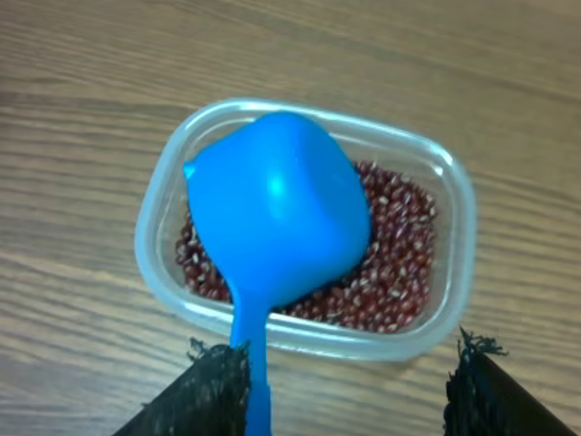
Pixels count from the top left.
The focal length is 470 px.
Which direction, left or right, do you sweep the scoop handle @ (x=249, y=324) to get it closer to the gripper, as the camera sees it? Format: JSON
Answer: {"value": "right"}
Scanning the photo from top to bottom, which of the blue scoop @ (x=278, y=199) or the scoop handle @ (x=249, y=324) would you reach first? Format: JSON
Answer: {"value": "the blue scoop"}
